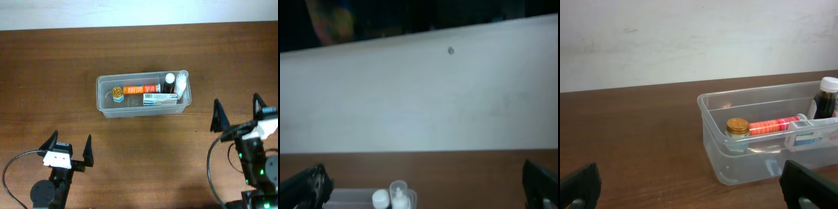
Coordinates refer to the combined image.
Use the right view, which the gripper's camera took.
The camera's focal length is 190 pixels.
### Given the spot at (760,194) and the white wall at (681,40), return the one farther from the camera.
the white wall at (681,40)

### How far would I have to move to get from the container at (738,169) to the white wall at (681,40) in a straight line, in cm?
42.7 centimetres

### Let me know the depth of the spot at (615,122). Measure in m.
0.429 metres

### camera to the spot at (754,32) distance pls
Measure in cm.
60.2 centimetres

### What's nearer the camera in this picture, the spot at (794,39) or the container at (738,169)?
the container at (738,169)

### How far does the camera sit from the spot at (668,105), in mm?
497 millimetres

